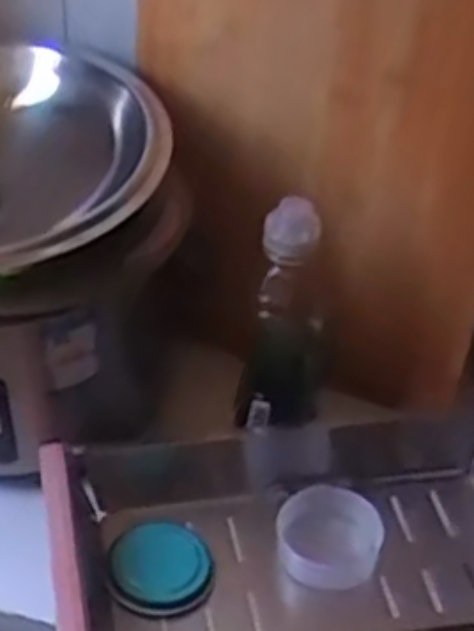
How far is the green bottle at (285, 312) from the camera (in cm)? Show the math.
Edges: (309, 199), (273, 425)
Real size ~ 17.7 cm
Size in the image = sqrt((309 - 273)**2 + (425 - 199)**2) = 229 px
Focal length ~ 1000 px
Depth = focal length * real size / size in the image = 1000 * 17.7 / 229 = 77.3 cm
